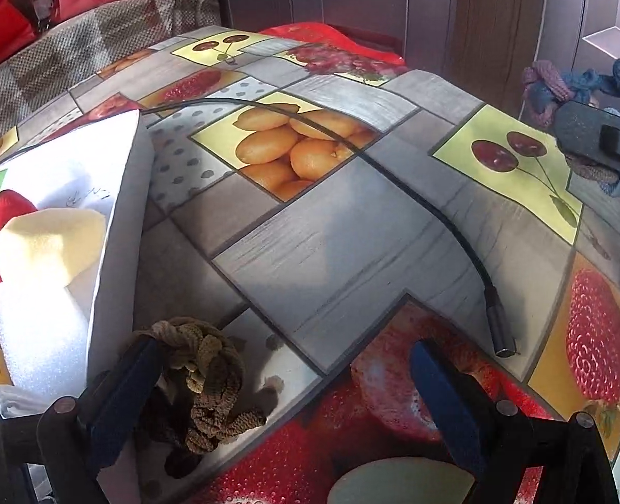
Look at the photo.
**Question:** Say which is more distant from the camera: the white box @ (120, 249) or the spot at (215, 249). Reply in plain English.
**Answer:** The spot at (215, 249) is further away.

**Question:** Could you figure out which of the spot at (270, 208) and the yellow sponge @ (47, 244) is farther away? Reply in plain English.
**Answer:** The more distant is the spot at (270, 208).

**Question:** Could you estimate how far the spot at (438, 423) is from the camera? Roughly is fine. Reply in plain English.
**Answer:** That's 3 inches.

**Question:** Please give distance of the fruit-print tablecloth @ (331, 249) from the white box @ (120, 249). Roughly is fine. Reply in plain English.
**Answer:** Just about 4 inches.

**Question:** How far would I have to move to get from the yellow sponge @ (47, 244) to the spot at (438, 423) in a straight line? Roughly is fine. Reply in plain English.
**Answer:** Estimated: 7 inches.

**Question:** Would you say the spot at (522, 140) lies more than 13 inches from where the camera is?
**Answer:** No

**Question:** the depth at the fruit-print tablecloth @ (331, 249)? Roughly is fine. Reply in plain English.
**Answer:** I'd say 6 inches.

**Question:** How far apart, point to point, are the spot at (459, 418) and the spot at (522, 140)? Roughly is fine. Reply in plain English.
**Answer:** That's roughly 10 inches.

